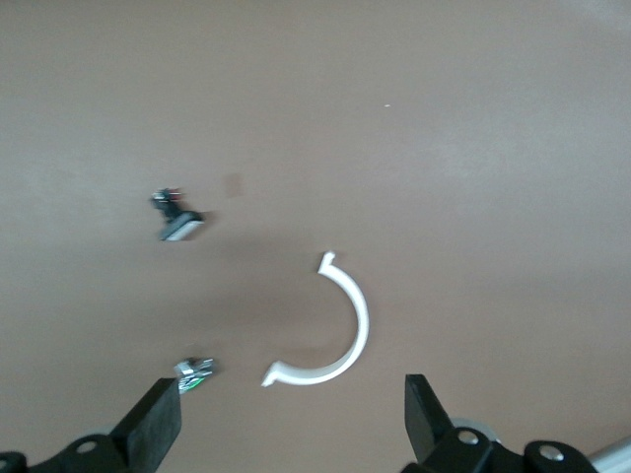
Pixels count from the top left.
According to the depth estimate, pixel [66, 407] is 54.8cm from the camera.
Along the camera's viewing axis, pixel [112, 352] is 53.4cm out.
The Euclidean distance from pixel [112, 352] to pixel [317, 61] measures 48.0cm.
